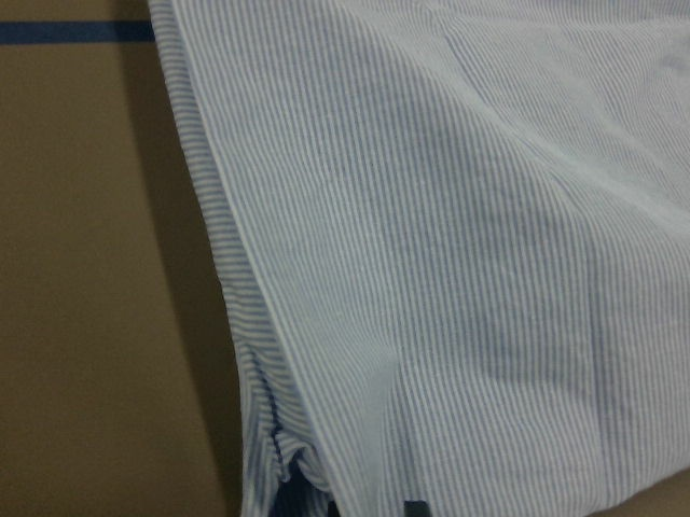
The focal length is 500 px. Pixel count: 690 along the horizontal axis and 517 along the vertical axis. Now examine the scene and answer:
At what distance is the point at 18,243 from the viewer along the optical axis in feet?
0.52

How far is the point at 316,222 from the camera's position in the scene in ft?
0.60

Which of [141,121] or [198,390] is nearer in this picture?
[198,390]

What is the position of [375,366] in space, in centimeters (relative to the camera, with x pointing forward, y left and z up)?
(17.4, -1.0, -3.6)

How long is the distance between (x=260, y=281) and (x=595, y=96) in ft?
0.66

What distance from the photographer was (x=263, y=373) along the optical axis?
0.16 m

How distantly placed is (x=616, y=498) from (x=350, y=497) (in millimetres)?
107

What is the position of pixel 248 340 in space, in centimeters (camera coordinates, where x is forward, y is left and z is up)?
(16.6, 3.2, -2.6)

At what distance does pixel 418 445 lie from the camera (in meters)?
0.17

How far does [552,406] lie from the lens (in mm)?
186

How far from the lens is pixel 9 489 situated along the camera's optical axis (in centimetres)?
13.9

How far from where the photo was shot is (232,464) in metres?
0.16

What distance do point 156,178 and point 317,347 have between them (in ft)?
0.28

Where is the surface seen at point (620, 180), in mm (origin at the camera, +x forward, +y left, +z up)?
(235, -129, 38)

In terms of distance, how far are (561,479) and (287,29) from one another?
19.2cm

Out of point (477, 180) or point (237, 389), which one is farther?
point (477, 180)

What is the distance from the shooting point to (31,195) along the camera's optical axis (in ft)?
0.54

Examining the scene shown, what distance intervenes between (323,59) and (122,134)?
3.10 inches

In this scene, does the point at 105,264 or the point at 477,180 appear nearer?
the point at 105,264

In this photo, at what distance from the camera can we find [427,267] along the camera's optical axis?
189mm

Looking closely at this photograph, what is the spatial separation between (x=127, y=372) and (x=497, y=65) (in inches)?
8.15
